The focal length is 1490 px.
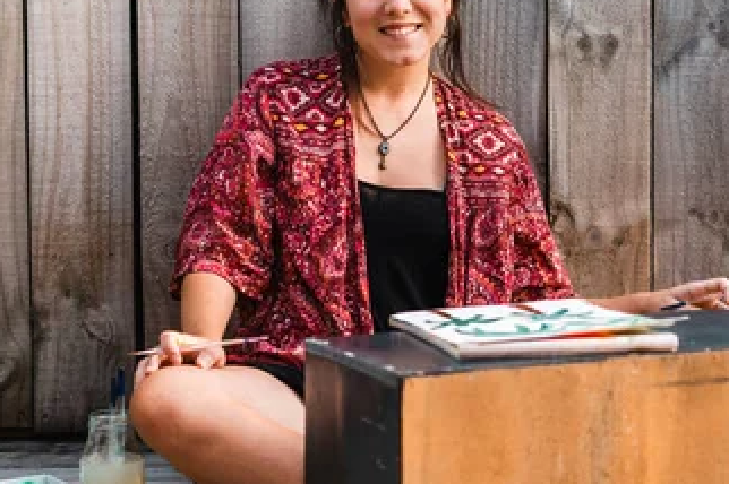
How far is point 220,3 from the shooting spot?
2.94 meters

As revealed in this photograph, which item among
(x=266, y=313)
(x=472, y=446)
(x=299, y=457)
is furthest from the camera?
(x=266, y=313)

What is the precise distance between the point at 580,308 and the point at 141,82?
1.18 metres

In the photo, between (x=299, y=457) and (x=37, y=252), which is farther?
(x=37, y=252)

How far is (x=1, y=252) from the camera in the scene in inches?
117

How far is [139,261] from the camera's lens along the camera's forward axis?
299cm

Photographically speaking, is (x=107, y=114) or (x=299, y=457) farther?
(x=107, y=114)

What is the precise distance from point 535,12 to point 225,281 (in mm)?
847

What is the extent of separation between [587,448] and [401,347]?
282 millimetres

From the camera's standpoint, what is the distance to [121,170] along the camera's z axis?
2.97 m

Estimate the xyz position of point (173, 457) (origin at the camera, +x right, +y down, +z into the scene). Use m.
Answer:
(-0.31, 0.35, 2.41)

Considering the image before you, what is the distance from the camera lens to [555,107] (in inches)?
117

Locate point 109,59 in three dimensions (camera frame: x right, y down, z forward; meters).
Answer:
(-0.51, -0.36, 2.95)

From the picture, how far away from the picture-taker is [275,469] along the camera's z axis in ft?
7.60

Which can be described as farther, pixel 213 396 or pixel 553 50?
pixel 553 50

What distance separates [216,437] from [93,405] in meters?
0.76

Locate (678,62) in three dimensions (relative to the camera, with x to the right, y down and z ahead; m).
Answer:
(0.62, -0.36, 2.98)

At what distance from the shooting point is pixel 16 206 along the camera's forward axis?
2966 mm

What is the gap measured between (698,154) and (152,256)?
111 centimetres

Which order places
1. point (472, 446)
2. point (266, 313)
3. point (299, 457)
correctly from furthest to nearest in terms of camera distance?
point (266, 313)
point (299, 457)
point (472, 446)

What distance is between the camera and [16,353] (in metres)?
3.00

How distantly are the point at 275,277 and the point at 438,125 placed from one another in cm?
41

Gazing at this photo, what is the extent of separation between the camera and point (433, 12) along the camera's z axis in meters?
2.67
